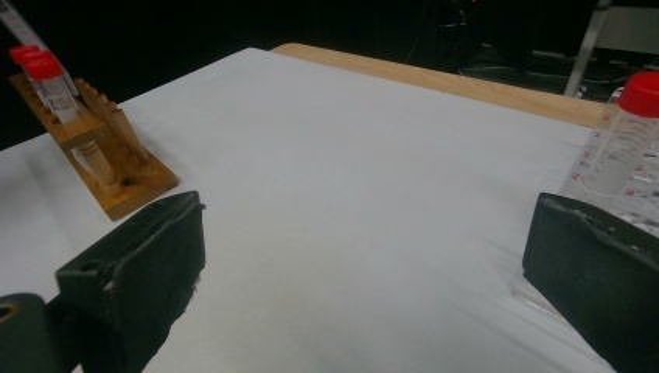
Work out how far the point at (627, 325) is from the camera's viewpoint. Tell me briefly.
Roughly 62 mm.
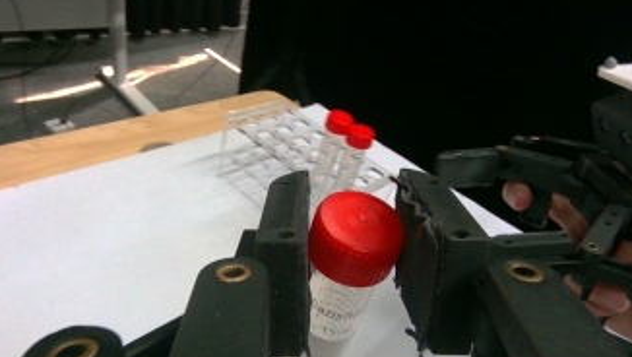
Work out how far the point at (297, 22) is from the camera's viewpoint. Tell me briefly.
Roughly 1417 mm.
